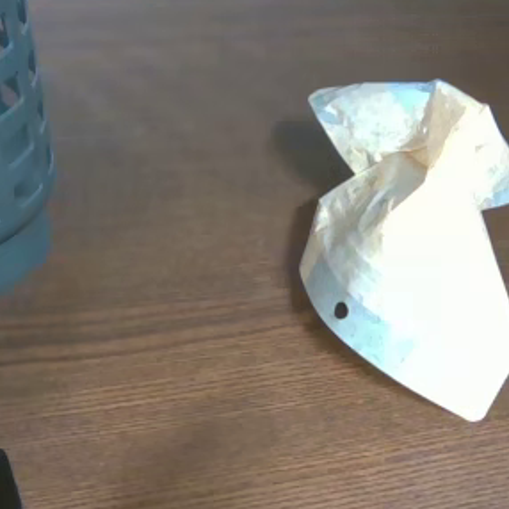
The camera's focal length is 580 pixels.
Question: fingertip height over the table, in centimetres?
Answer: 13.2

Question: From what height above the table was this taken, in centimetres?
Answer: 22.5

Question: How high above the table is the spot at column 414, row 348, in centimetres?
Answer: 2.7

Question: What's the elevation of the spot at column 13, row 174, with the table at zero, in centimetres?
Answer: 6.4

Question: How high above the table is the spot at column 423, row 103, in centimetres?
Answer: 6.9

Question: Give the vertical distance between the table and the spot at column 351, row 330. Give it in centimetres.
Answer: 2.2

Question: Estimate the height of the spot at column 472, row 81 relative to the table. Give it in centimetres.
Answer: 0.0

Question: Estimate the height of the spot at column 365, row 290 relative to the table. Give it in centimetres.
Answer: 3.8

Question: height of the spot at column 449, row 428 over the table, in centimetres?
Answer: 0.0

